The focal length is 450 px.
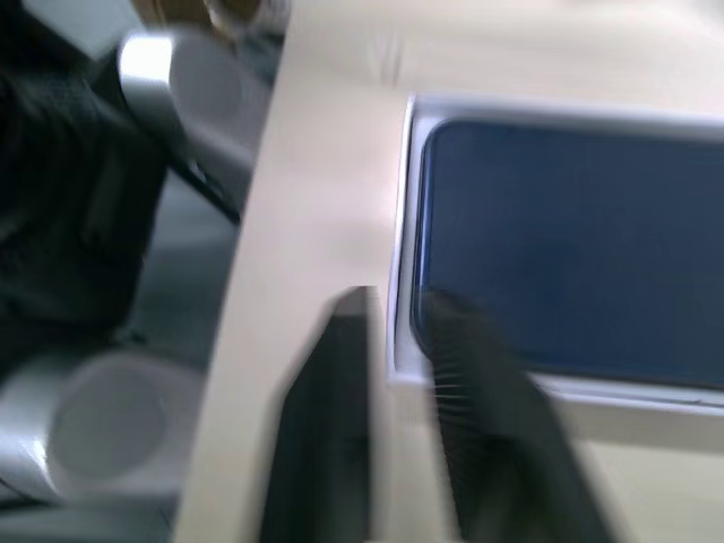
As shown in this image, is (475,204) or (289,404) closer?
(289,404)

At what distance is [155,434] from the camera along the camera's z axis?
0.861ft

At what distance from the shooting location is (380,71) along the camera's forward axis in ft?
0.606

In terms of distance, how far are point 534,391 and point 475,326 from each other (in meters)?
0.015

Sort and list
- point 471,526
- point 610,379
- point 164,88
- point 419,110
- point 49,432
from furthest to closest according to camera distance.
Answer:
point 164,88
point 49,432
point 419,110
point 610,379
point 471,526

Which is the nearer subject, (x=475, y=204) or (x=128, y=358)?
(x=475, y=204)

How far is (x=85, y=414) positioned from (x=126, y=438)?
1.06 inches

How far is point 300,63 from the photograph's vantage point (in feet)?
0.616

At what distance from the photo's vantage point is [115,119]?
0.290m

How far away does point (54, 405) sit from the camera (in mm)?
224

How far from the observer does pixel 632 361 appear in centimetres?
11.1

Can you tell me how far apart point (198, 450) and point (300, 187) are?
9.4 centimetres

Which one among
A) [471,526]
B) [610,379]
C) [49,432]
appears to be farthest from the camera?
[49,432]

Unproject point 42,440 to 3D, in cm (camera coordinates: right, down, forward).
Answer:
(-15.7, 8.5, 22.0)

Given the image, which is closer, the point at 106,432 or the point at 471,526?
the point at 471,526

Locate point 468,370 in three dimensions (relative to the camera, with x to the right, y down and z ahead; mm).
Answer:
(17, 15, 66)

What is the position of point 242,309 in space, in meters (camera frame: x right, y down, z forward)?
(-0.037, 0.012, 0.145)

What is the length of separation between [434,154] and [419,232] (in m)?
0.028

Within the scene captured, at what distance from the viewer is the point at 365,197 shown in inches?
6.33

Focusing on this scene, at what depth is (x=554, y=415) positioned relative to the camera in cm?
6.3

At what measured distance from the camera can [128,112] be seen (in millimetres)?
303

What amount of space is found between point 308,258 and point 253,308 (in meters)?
0.025
